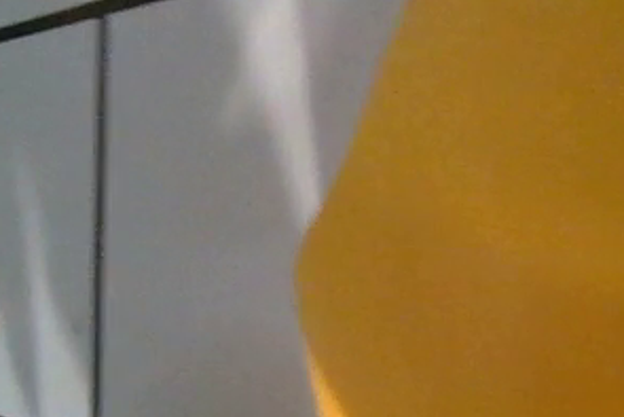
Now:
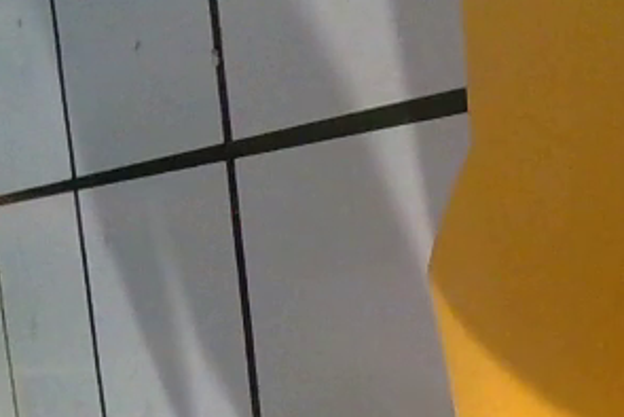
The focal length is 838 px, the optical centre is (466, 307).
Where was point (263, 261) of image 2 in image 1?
[127, 121]
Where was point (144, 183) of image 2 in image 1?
[7, 47]
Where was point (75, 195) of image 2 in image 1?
out of view
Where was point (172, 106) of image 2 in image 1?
out of view
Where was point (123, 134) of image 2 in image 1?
out of view
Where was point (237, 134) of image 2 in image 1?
out of view
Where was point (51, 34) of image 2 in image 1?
out of view
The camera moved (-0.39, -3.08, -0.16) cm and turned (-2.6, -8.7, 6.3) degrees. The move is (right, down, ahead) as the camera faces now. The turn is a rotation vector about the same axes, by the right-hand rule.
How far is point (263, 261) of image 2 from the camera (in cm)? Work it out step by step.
Match in image 1: (127, 121)
Lens distortion: small
Without the rotation = (127, 121) rotated by (2.6, 8.7, -6.3) degrees = (245, 121)
Disparity in y = 121 - 261 = -140 px
Pixels from centre = 121 - 307 = -186 px
Depth = (focal length * move down - pixels from centre * move ahead) / disparity = (838 * (-3.08) - (-186) * (-0.16)) / (-140) = (-2581.04 - 29.76) / (-140) = -2610.8 / (-140) = 18.6 cm
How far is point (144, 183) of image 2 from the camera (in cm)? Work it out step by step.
Match in image 1: (7, 47)
Lens distortion: small
Without the rotation = (7, 47) rotated by (2.6, 8.7, -6.3) degrees = (130, 67)
Disparity in y = 67 - 183 = -116 px
Pixels from centre = 67 - 307 = -240 px
Depth = (focal length * move down - pixels from centre * move ahead) / disparity = (838 * (-3.08) - (-240) * (-0.16)) / (-116) = (-2581.04 - 38.4) / (-116) = -2619.44 / (-116) = 22.6 cm
